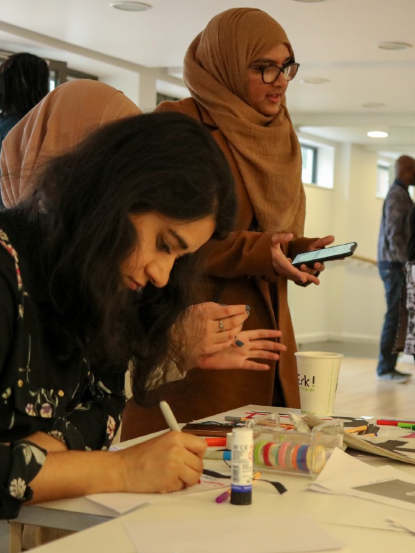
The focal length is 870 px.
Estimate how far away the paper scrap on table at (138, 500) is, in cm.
120.3
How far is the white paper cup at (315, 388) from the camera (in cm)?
179.5
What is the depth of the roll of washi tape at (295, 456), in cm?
134.4
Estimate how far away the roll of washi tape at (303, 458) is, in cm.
133.9
